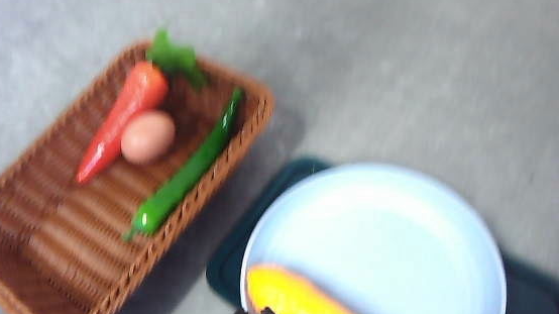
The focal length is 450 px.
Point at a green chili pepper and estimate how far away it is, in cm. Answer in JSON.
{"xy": [159, 205], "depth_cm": 41.5}
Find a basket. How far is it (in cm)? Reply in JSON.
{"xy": [38, 242], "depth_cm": 47.0}
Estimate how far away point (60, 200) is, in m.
0.489
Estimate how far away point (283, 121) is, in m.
0.494
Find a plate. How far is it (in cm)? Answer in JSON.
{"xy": [379, 233], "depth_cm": 40.0}
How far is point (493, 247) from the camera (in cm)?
34.8
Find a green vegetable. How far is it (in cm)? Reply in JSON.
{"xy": [176, 59], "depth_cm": 46.8}
